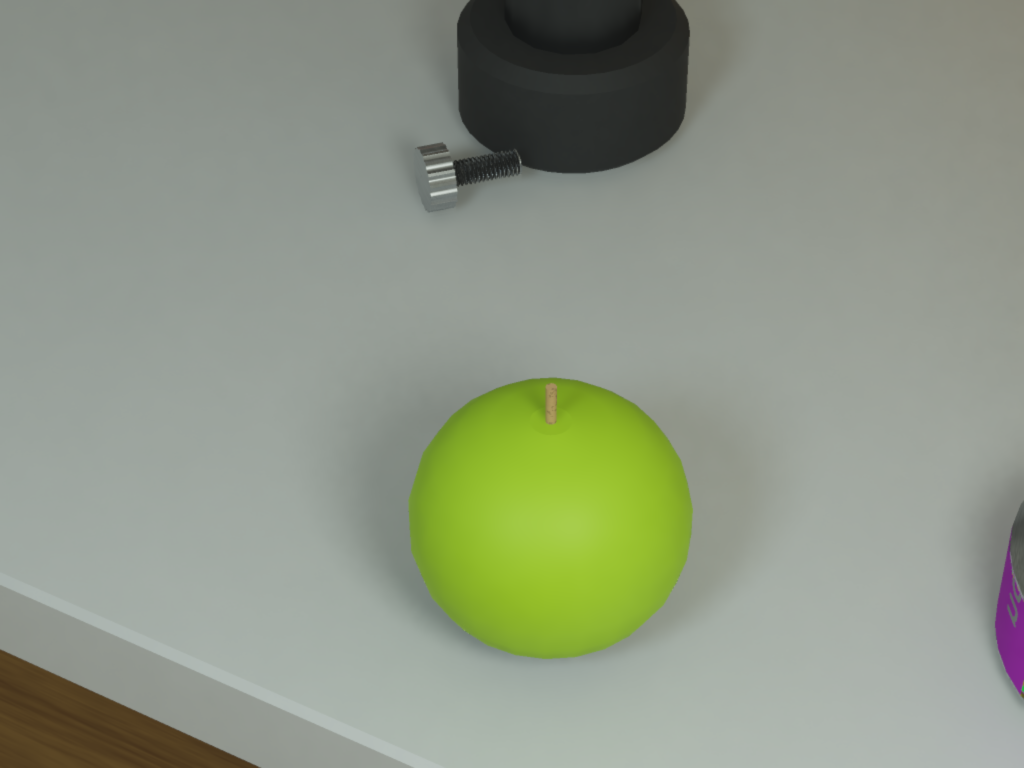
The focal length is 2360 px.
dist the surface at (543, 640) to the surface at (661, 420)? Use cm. 10.6
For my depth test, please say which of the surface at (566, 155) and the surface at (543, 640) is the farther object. surface at (566, 155)
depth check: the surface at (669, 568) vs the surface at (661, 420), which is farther surface at (661, 420)
